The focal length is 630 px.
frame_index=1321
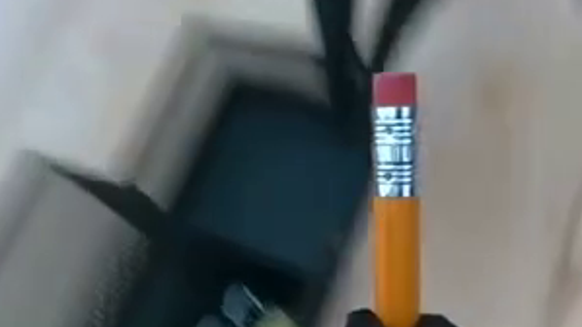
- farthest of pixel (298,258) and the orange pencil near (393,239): Pixel (298,258).
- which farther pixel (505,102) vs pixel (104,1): Pixel (104,1).
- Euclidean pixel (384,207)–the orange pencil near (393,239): 0.2 in.
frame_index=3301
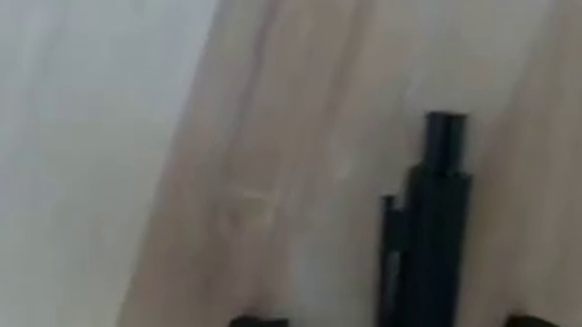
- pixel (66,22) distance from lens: 2.8 in.
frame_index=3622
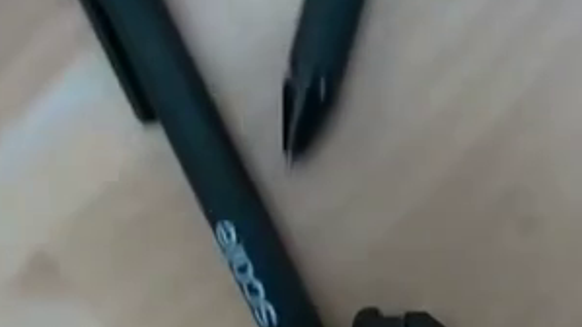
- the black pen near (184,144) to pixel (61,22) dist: 1.1 in.
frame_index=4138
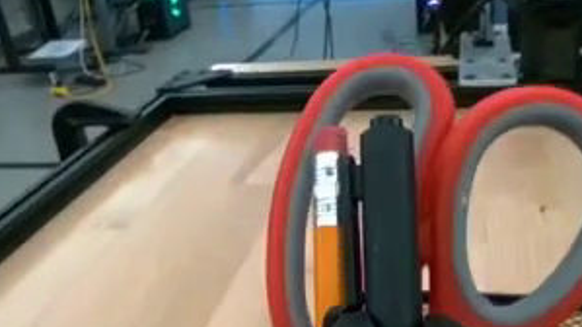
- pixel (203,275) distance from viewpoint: 14.5 in.
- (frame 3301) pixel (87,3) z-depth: 2.8 in.
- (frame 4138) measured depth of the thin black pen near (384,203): 4.2 in.
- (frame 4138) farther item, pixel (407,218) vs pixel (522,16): Pixel (522,16).
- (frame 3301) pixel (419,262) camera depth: 2.8 in.
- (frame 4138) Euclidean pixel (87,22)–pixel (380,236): 176.7 in.
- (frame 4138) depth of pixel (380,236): 4.1 in.
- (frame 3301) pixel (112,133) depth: 2.9 in.
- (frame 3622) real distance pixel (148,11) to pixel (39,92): 0.9 in.
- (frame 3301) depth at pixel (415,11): 2.6 in.
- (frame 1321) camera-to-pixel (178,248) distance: 13.4 in.
